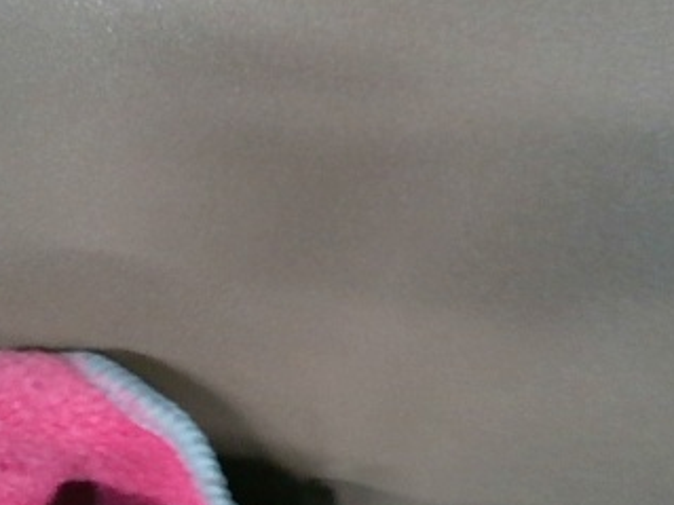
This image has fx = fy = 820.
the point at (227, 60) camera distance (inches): 5.5
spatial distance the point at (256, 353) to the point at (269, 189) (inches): 1.2
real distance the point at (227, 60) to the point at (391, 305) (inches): 2.1
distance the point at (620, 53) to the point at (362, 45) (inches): 1.7
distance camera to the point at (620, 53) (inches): 5.5
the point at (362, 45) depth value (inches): 5.5
